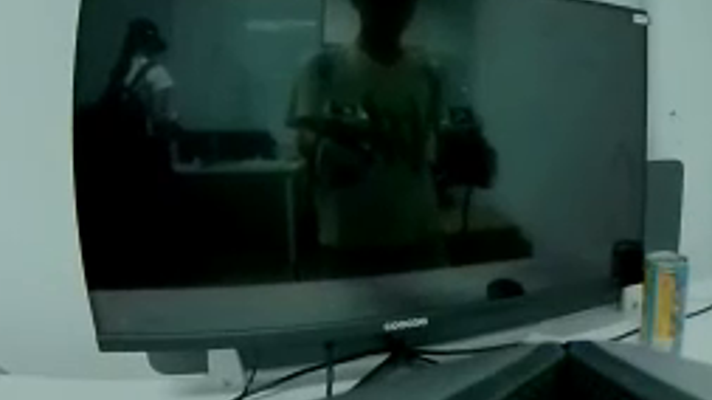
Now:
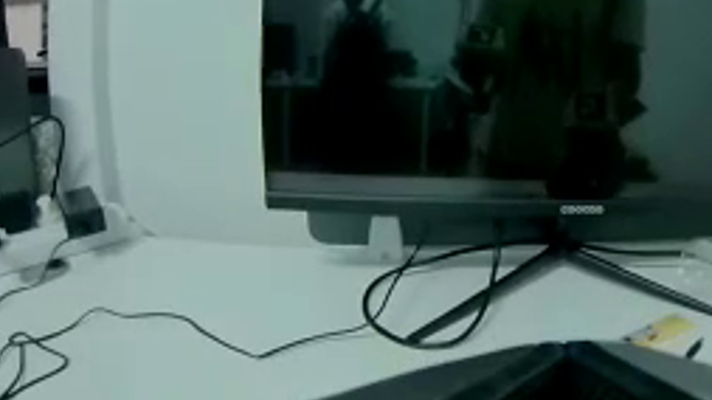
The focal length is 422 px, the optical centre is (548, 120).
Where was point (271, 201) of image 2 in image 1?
[104, 344]
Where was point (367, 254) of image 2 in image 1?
[209, 383]
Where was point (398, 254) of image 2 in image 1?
[239, 381]
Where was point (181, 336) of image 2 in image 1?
out of view
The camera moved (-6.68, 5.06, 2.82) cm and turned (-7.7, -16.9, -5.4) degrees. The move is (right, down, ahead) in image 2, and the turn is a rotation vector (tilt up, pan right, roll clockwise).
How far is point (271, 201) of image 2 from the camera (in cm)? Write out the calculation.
Match in image 1: (104, 344)
Lens distortion: too large to triangulate
Estimated depth: about 35.0 cm
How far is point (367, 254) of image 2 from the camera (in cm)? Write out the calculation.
Match in image 1: (209, 383)
Lens distortion: too large to triangulate
Estimated depth: about 47.1 cm
